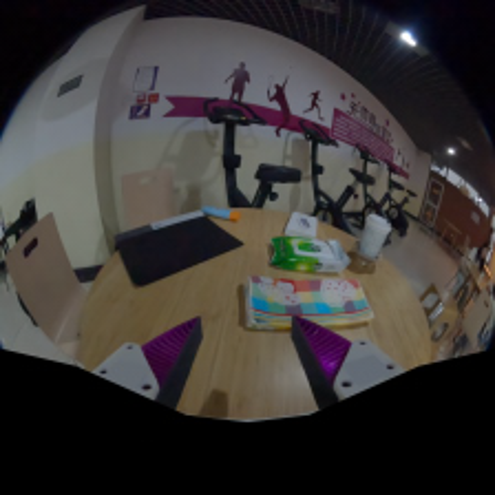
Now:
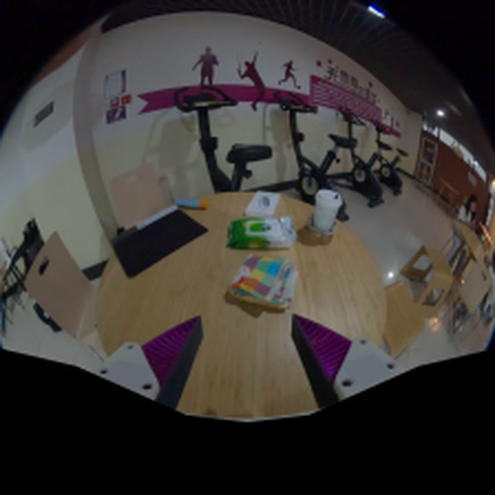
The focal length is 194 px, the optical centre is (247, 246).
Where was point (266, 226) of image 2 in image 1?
[315, 247]
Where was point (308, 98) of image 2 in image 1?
[329, 131]
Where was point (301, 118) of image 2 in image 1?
[322, 150]
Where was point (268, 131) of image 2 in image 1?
[288, 160]
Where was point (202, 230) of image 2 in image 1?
[236, 244]
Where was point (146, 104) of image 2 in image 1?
[172, 109]
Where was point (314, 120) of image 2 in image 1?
[332, 154]
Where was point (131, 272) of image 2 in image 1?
[139, 281]
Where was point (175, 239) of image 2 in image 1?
[203, 248]
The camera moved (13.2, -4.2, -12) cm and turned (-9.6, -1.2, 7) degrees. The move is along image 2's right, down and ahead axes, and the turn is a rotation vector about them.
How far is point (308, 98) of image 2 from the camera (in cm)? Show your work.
Same point in image 1: (329, 131)
Lens distortion: too large to triangulate
Depth ≈ 200.4 cm
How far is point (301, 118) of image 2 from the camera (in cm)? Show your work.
Same point in image 1: (322, 150)
Lens distortion: too large to triangulate
Depth ≈ 219.5 cm
